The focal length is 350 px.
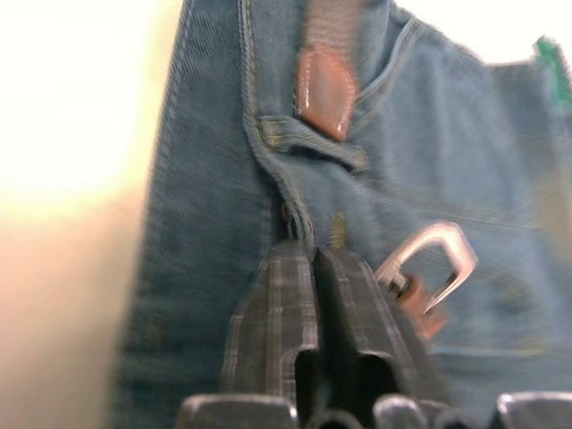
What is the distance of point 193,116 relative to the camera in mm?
117

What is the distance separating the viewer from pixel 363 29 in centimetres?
18.0

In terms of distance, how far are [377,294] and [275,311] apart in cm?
2.1

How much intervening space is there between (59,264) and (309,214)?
7.2 cm

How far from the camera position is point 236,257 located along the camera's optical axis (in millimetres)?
107

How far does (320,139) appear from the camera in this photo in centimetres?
13.7

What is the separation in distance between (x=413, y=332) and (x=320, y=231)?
5.7 centimetres

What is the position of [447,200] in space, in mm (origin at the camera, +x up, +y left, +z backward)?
(6, -90, -195)

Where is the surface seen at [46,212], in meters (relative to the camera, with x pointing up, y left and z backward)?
(0.000, 0.063, -0.091)

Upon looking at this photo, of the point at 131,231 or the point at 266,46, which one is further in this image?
the point at 266,46

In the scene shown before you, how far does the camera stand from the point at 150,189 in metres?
0.11

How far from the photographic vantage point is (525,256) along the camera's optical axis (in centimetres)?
22.6

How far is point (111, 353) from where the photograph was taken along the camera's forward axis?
90 millimetres

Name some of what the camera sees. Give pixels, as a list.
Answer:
- silver buckle (439, 259)

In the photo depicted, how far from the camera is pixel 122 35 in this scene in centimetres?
11.6

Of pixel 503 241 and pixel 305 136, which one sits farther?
pixel 503 241

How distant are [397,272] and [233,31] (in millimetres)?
106
